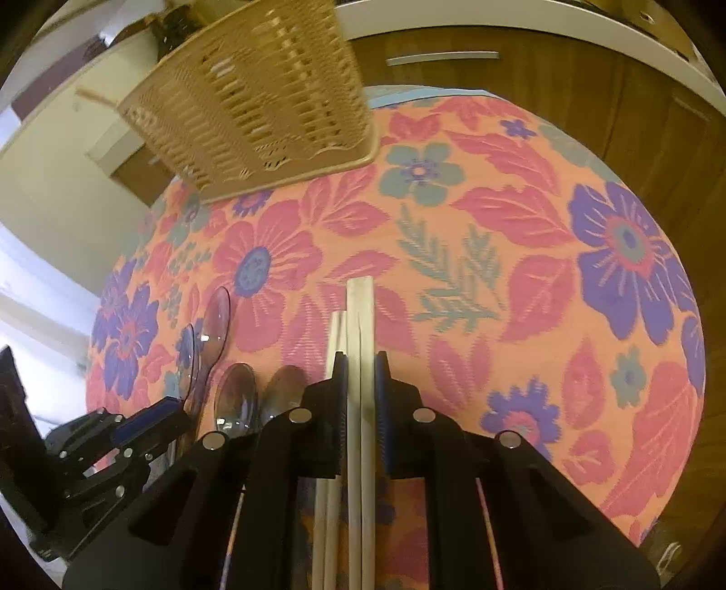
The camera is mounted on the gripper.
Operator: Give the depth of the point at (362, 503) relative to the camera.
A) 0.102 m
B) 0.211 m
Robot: A
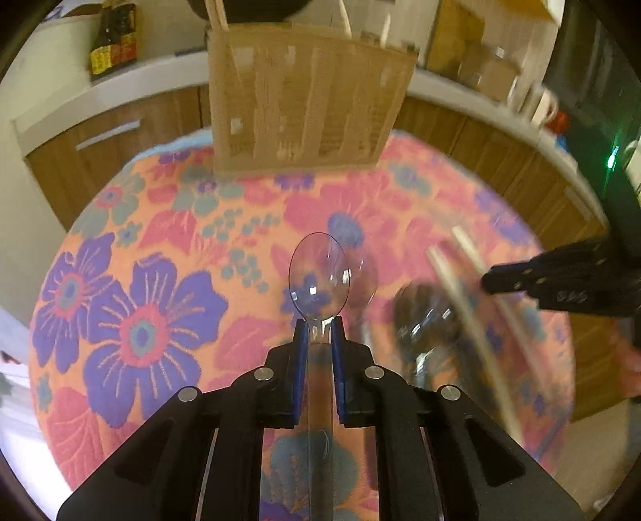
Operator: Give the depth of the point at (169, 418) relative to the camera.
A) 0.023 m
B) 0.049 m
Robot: B
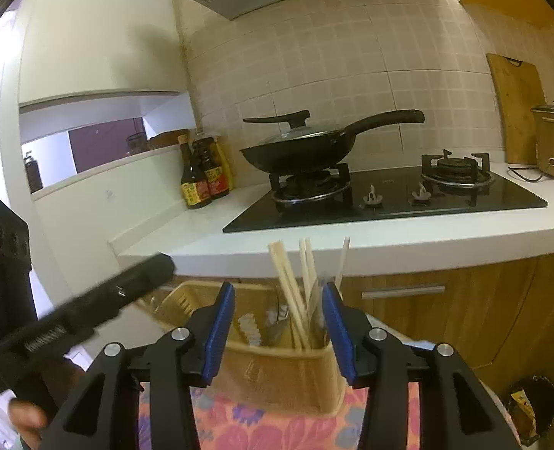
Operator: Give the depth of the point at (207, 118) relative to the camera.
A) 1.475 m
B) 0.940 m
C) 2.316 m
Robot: B
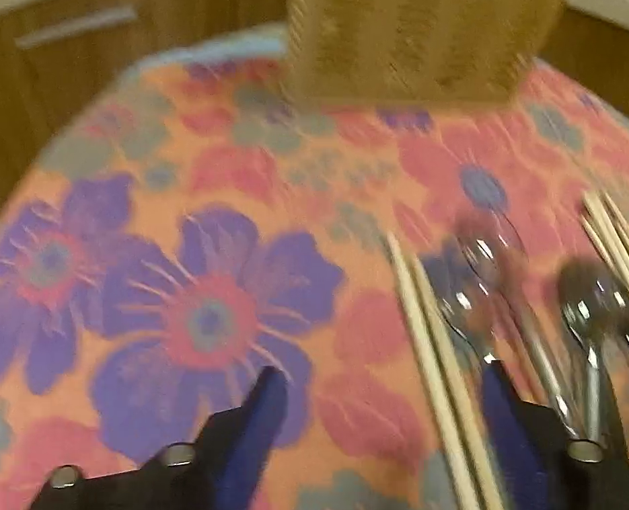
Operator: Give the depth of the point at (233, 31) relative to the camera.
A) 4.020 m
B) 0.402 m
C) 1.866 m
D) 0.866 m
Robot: B
